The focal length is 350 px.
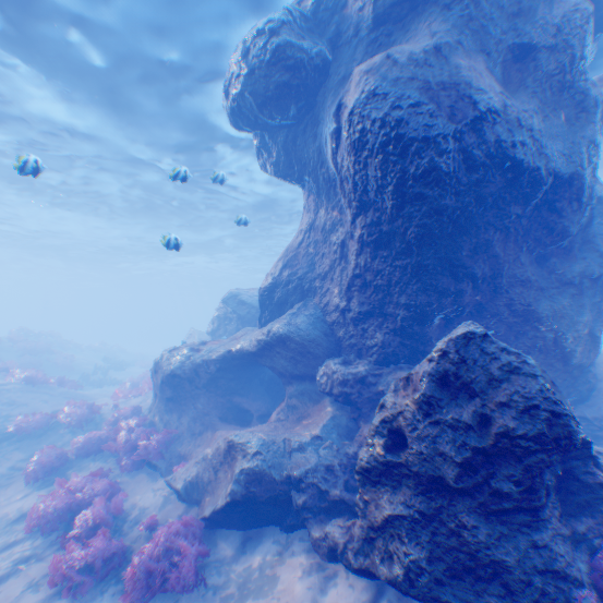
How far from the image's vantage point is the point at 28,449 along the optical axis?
1156 centimetres

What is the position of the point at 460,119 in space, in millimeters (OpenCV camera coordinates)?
(2622, -3003, 5989)

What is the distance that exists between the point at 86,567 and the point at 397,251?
29.6 feet

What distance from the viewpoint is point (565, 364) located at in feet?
26.4

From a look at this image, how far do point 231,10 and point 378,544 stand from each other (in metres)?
13.5

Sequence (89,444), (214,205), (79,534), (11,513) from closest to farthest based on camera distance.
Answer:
(79,534) → (11,513) → (89,444) → (214,205)

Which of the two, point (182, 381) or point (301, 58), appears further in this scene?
point (182, 381)

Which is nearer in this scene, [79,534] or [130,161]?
[79,534]

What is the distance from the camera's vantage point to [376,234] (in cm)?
721

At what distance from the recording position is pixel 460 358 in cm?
479

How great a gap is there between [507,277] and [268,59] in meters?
7.04

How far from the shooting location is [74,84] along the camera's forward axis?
525 inches

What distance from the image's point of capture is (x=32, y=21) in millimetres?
10612

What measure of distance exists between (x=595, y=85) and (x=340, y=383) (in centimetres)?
832

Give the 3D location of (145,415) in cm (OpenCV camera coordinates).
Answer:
(-538, 395, 1168)

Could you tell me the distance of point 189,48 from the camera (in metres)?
11.7

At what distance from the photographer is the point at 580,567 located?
4456mm

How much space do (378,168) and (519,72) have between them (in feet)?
11.4

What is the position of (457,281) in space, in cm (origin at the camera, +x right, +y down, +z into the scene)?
(313, -39, 718)

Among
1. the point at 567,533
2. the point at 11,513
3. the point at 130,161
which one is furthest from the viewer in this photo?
the point at 130,161

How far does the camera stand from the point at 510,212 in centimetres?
677

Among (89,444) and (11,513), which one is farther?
(89,444)

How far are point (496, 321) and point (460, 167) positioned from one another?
3.60 m
